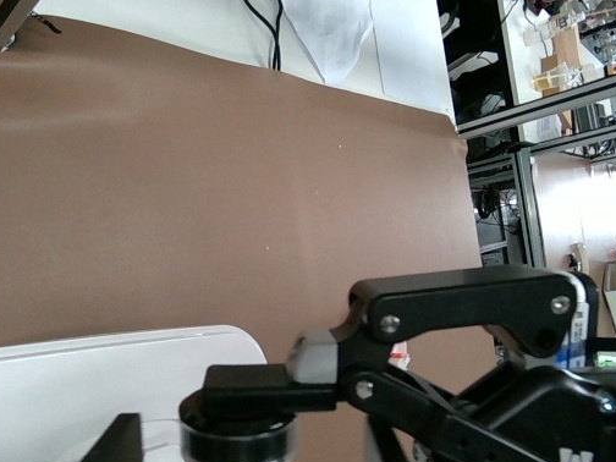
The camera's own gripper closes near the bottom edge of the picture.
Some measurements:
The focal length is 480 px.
Straight-line range from the fingertips to the switch near (235, 460): 2.8cm.
